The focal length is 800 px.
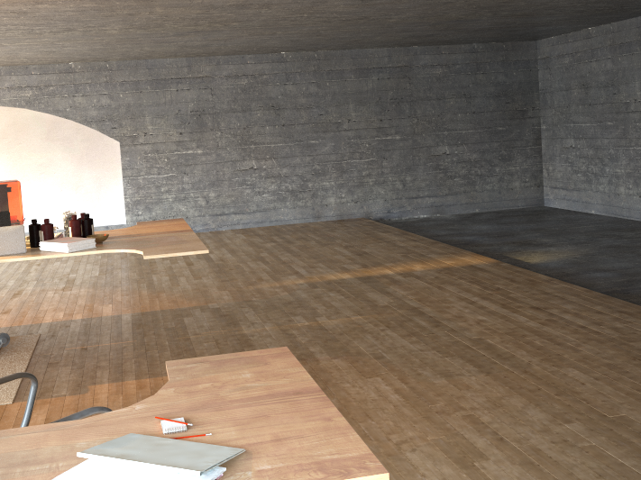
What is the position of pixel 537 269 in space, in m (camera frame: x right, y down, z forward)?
(2.05, 0.27, 7.68)

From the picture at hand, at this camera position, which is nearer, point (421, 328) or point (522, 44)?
point (421, 328)

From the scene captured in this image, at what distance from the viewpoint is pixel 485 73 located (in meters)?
12.2

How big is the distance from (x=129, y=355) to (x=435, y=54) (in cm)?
822

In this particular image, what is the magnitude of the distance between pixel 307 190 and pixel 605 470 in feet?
28.8

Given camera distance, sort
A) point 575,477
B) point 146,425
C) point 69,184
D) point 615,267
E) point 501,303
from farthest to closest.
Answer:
point 69,184 > point 615,267 > point 501,303 > point 575,477 > point 146,425

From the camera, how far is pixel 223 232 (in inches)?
443

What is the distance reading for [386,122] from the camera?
11937 mm

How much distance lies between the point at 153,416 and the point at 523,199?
1133cm

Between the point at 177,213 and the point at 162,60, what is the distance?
219 cm

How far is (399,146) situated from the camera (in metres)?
12.0

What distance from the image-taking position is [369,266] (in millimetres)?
7951

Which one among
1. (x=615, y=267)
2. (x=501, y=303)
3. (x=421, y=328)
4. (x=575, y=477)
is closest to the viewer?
(x=575, y=477)

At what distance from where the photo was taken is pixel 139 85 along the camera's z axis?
11.0 metres

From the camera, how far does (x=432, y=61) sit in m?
12.0

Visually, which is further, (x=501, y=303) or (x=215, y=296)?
(x=215, y=296)

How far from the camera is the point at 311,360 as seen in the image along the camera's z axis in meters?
4.89

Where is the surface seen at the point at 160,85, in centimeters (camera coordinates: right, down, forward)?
(-227, -219, 1104)

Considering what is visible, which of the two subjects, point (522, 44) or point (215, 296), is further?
point (522, 44)

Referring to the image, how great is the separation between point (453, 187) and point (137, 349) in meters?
7.87

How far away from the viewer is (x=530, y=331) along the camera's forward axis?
526cm

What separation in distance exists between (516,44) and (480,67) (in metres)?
0.69

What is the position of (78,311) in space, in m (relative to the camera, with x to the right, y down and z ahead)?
(-2.03, 0.60, 6.66)
